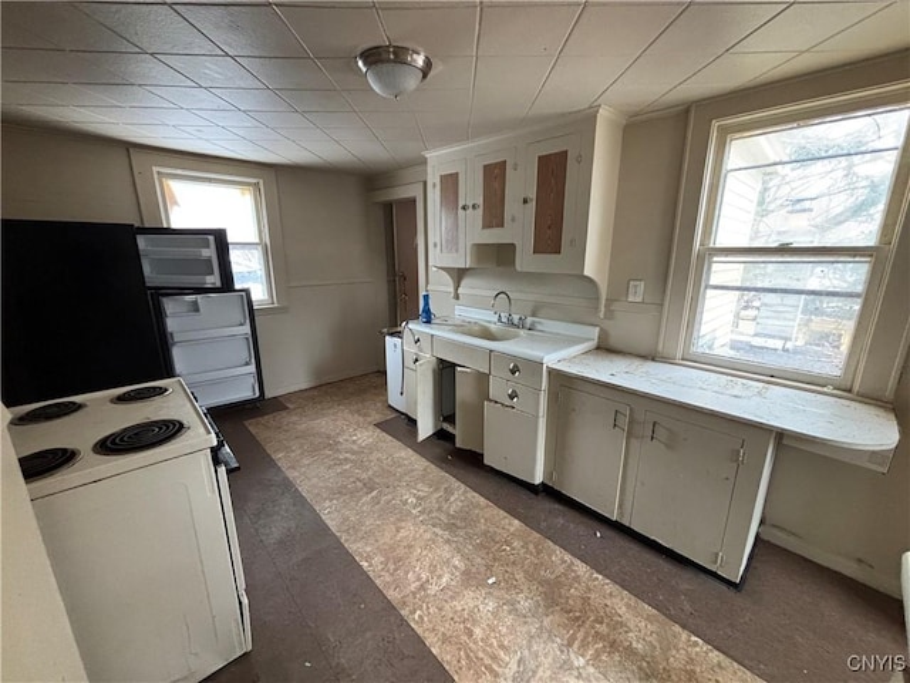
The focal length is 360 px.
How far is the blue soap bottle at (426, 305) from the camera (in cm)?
312.1
